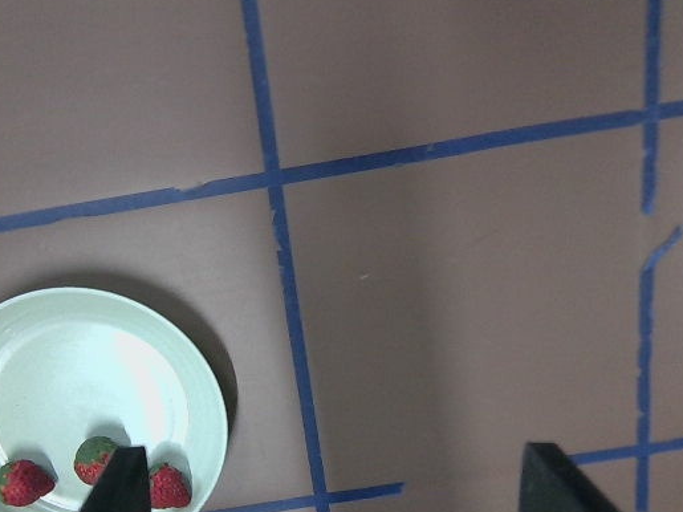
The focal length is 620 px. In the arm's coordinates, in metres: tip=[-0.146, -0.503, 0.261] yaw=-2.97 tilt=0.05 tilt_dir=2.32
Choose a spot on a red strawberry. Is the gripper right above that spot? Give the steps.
Red strawberry: at (20, 482)
Where the gripper would land: (304, 270)
Error right in the picture ≈ -0.195 m
Error up in the picture ≈ -0.138 m
Picture right, in the arm's axes = (cos(yaw), sin(yaw)) = (cos(-2.97), sin(-2.97)) = (-0.985, -0.171)
Picture up, in the arm's axes = (-sin(yaw), cos(yaw)) = (0.171, -0.985)
Move = error right × picture right + error up × picture up = -0.195 × (-0.985, -0.171) + (-0.138) × (0.171, -0.985) = (0.168, 0.169) m
Target = tip + move = (-0.146, -0.503) + (0.168, 0.169) = (0.022, -0.334) m
Distance to move = √(0.168² + 0.169²) = 0.238 m
Lined up (within 0.02 m)? 0.238 ≥ 0.02, so no
